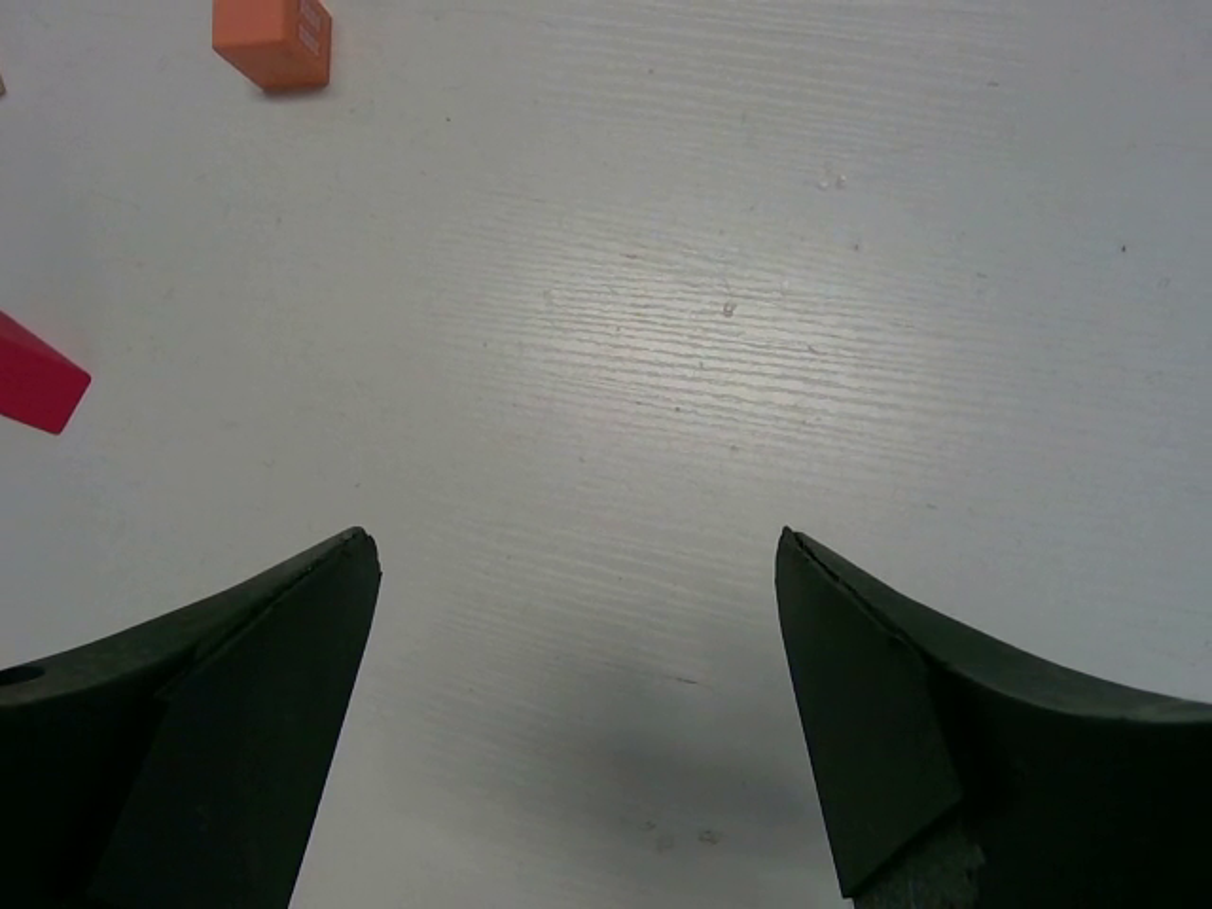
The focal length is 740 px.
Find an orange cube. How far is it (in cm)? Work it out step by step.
Position in the image: (275, 38)
Edges: (214, 46), (330, 46)
Apparent size = 330 - 214 = 116 px
Actual size ≈ 4.1 cm
Depth = focal length * actual size / apparent size = 740 * 4.1 / 116 = 26.2 cm
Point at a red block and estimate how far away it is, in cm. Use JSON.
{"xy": [44, 387], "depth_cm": 29.7}
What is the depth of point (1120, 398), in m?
0.231
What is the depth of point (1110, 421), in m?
0.232
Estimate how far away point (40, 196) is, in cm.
31.3
